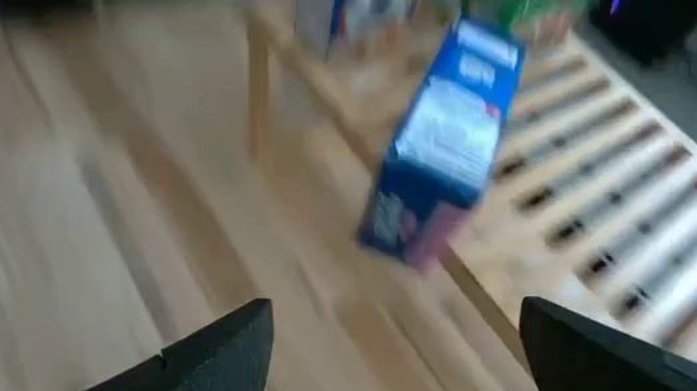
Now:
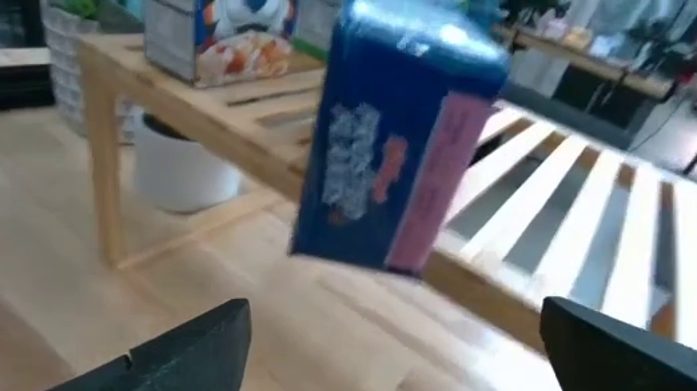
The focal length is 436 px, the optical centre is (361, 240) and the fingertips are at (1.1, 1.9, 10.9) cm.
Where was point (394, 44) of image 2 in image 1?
[413, 172]
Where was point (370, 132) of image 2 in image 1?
[397, 207]
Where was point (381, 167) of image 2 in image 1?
[403, 224]
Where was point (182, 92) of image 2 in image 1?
[316, 70]
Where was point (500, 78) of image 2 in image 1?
[471, 200]
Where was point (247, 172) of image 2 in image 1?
[350, 150]
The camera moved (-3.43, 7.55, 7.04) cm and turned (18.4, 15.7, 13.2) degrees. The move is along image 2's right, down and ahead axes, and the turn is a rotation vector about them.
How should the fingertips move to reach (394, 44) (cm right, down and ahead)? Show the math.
Match in image 1: (413, 172)
Lens distortion: small
Without the rotation = (413, 172) rotated by (-18.4, -15.7, -13.2) degrees = (292, 317)
Shift in y = 317 - 44 = 273 px
Pixels from centre = 317 - 240 = 77 px
Depth = (focal length * move down - pixels from centre * move ahead) / shift = (436 * 7.55 - 77 * 7.04) / 273 = (3291.8 - 542.08) / 273 = 2749.72 / 273 = 10.1 cm
Right of the camera = (x - centre x) * depth / focal length = (394 - 361) * 10.1 / 436 = 0.8 cm
Down from the camera = (y - centre y) * depth / focal length = (44 - 240) * 10.1 / 436 = -4.5 cm
From the fingertips = (right, down, depth) - fingertips = (0.8, -4.5, 10.1) - (1.1, 1.9, 10.9) = (-0.3, -6.4, -0.8) cm
Would the fingertips close on that exact spot? no
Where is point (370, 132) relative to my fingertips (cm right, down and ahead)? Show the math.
Match in image 1: (397, 207)
Lens distortion: small
Without the rotation = (397, 207) rotated by (-18.4, -15.7, -13.2) degrees = (284, 356)
Shift in y = 356 - 132 = 224 px
Pixels from centre = 356 - 240 = 116 px
Depth = (focal length * move down - pixels from centre * move ahead) / shift = (436 * 7.55 - 116 * 7.04) / 224 = (3291.8 - 816.64) / 224 = 2475.16 / 224 = 11.0 cm
Right of the camera = (x - centre x) * depth / focal length = (370 - 361) * 11.0 / 436 = 0.2 cm
Down from the camera = (y - centre y) * depth / focal length = (132 - 240) * 11.0 / 436 = -2.7 cm
From the fingertips = (right, down, depth) - fingertips = (0.2, -2.7, 11.0) - (1.1, 1.9, 10.9) = (-0.9, -4.6, 0.1) cm
Would the fingertips close on that exact spot? no
